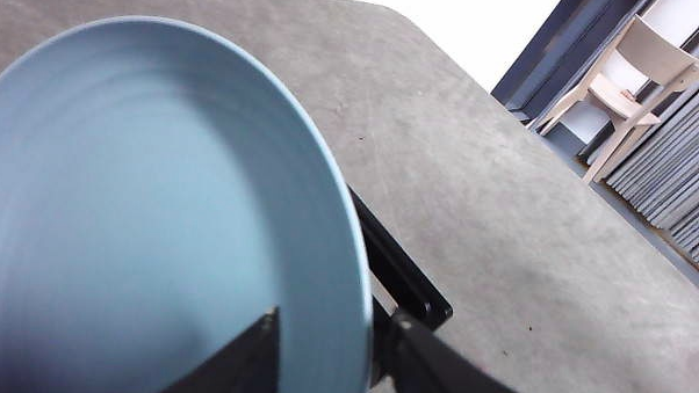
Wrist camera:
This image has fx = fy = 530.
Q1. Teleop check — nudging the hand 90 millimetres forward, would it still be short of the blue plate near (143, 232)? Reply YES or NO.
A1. NO

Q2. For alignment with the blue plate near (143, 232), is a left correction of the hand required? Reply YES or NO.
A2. YES

